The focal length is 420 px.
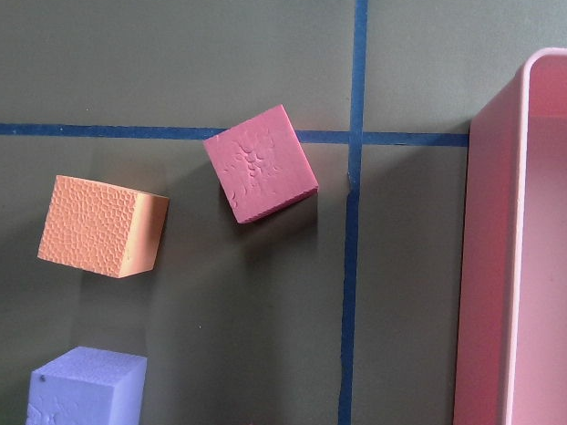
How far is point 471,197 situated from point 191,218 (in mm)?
217

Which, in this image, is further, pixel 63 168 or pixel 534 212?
pixel 63 168

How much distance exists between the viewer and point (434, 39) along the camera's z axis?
33.1 centimetres

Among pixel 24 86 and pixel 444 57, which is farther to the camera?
pixel 24 86

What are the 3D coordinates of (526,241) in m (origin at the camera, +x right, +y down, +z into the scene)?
(0.186, 0.022, 0.322)

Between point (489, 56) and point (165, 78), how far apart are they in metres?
0.26

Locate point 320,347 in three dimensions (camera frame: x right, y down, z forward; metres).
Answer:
(0.029, 0.107, 0.334)

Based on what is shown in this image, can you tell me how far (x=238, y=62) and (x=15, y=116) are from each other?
0.643 ft

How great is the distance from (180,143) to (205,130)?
0.93 inches

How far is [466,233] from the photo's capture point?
31.9cm

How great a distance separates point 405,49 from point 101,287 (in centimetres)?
31.2

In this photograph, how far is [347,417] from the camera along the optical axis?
0.33m

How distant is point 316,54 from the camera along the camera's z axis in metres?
0.34

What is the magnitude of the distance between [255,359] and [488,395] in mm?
169

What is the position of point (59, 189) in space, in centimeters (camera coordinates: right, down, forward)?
(-15.4, -1.6, 28.9)

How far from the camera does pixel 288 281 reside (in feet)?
1.11

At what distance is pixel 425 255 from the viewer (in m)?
0.33

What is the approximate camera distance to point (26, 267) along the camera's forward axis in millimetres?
354

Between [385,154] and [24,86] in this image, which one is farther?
[24,86]

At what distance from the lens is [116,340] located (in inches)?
13.67

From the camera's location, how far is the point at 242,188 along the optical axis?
283 millimetres
